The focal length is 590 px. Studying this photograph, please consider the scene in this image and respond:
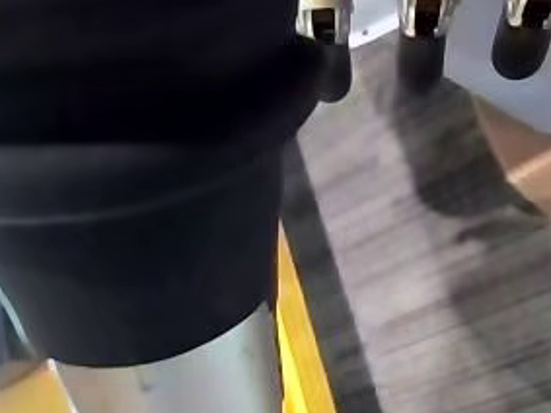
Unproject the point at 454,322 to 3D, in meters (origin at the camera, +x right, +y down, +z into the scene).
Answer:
(0.192, 0.124, 0.620)

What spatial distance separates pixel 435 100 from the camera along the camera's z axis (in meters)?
0.675

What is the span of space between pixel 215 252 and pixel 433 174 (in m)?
0.630

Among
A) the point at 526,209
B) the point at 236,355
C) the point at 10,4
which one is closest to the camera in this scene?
the point at 10,4

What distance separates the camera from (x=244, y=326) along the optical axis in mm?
69

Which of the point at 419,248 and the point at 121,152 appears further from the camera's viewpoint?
the point at 419,248

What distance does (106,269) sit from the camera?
0.060 metres

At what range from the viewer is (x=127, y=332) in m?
0.065

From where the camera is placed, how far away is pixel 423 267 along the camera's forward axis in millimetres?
650

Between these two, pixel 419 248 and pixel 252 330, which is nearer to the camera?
pixel 252 330

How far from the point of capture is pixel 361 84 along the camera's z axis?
734mm

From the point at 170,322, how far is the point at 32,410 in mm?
648

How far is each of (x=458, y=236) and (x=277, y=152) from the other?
0.602 m

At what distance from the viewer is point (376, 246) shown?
687 mm

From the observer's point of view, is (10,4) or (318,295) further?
(318,295)

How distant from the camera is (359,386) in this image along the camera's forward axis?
669 mm

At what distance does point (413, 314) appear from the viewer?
2.123ft

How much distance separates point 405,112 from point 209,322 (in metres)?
0.661

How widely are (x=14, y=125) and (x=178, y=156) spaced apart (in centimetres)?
1.3

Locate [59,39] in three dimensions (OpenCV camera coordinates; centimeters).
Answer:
(-1.5, -1.2, 4.5)

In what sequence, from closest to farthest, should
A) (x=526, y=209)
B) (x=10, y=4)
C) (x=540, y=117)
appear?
1. (x=10, y=4)
2. (x=540, y=117)
3. (x=526, y=209)

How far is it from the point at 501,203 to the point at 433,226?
0.079 meters

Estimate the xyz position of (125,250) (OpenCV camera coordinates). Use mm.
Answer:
(-14, 4, 58)
